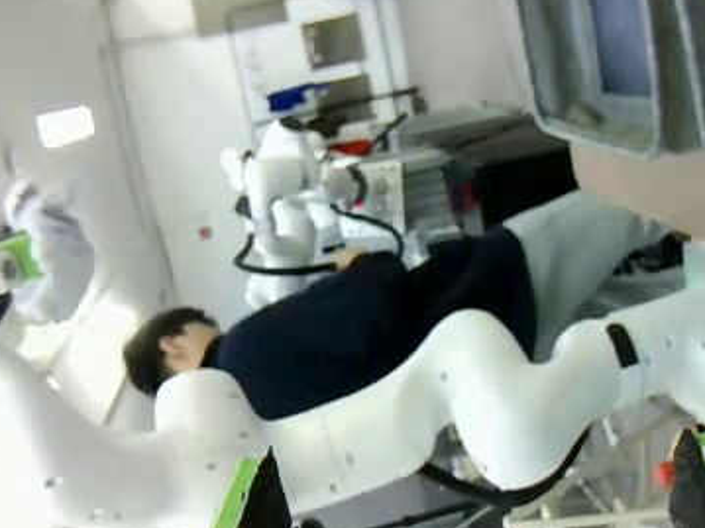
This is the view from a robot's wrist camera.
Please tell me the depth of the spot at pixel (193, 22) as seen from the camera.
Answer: 5.83 m, roughly.
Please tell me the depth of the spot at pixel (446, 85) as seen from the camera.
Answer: 4.97 m, roughly.
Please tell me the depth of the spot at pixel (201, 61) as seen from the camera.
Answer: 5.90 m, roughly.
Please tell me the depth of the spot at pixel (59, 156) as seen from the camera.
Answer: 4.13 m, roughly.
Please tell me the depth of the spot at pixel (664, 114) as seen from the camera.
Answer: 0.53 m, roughly.
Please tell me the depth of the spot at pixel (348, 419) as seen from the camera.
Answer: 0.76 m, roughly.
